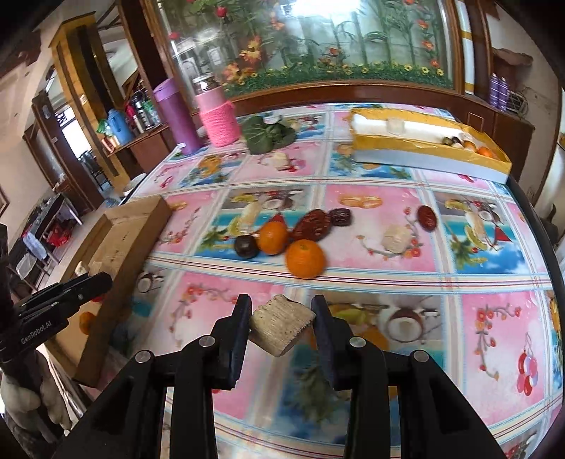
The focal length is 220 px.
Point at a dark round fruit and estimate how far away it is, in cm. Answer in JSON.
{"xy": [246, 246], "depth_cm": 22.0}
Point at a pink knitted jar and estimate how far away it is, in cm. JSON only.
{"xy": [217, 118], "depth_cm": 41.9}
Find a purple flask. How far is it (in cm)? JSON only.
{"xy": [175, 115], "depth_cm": 43.1}
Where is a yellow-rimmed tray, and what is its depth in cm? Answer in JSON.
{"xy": [424, 155], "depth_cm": 24.4}
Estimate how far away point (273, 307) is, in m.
0.11
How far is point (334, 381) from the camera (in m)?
0.07
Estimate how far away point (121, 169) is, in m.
1.68
